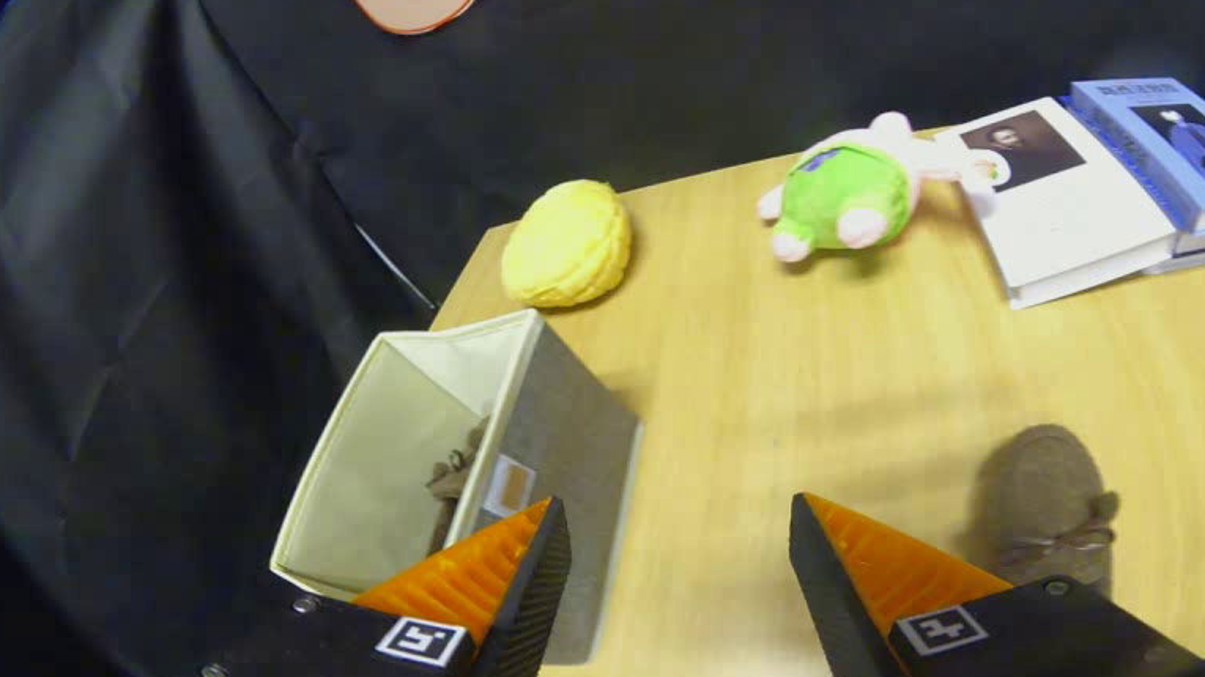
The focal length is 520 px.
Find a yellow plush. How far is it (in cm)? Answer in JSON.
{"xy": [564, 243], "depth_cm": 53.8}
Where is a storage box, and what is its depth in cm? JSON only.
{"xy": [485, 465], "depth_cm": 24.4}
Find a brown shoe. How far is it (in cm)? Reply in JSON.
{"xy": [1048, 501], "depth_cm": 20.2}
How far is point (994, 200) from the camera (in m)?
0.417
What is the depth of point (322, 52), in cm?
65.2
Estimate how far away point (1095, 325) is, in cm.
32.4
